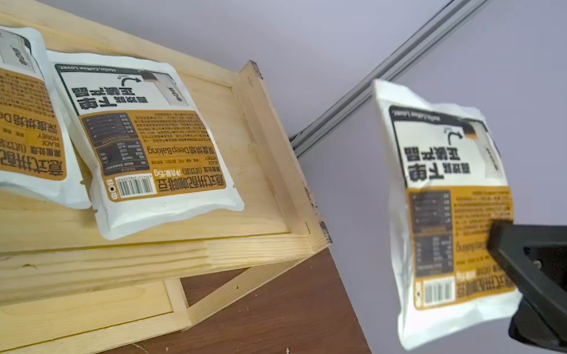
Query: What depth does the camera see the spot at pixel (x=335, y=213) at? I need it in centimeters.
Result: 80.1 cm
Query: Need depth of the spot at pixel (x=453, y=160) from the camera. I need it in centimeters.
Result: 21.8 cm
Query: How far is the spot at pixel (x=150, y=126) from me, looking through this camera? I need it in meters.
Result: 0.229 m
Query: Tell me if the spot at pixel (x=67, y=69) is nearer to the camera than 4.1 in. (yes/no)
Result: no
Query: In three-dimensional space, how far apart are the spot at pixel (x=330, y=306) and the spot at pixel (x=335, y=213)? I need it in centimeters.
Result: 19.4 cm
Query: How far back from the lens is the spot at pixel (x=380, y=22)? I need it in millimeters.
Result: 673 mm
